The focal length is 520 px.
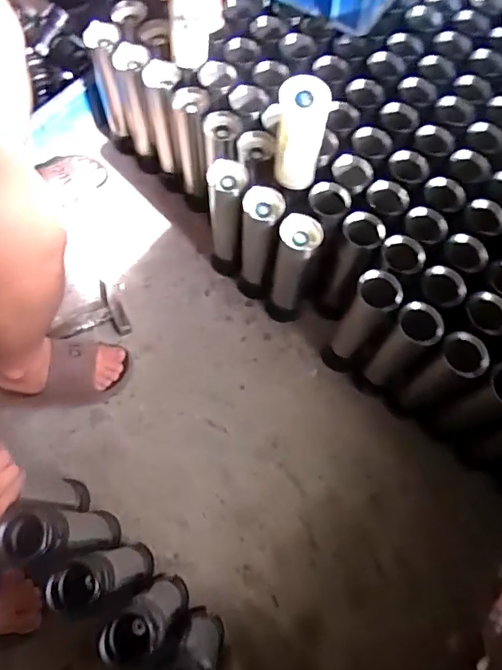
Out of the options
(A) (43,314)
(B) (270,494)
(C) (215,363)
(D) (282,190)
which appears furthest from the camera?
(C) (215,363)

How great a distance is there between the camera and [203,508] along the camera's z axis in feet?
3.062

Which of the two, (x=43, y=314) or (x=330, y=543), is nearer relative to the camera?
(x=43, y=314)

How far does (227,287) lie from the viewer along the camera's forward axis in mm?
1087

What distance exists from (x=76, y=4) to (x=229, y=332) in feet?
2.813

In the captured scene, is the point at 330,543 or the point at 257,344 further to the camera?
the point at 257,344

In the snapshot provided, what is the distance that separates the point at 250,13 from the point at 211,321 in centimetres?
63.1

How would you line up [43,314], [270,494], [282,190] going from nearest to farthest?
[43,314] → [282,190] → [270,494]

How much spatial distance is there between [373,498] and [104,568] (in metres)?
0.483

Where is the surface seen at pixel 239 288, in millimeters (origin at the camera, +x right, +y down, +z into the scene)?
(-23, -98, 1078)

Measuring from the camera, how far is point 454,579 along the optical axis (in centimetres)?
89.6

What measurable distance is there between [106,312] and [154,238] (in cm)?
20.6

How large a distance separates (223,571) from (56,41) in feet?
3.653

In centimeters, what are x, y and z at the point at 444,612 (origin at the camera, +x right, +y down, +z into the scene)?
(31.8, 45.6, 87.3)

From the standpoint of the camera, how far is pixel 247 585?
0.884 meters

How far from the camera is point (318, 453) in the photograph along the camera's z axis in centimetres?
97.3

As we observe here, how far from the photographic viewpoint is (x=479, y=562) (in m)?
0.908

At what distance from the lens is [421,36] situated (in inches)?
38.69

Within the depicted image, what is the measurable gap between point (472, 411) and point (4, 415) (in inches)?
31.96

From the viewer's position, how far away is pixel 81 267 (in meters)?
1.098

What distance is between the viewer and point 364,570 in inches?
35.26

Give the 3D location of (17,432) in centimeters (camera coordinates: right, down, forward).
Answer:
(-41.8, 17.4, 95.0)

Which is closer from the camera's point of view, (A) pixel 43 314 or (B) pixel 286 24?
(A) pixel 43 314
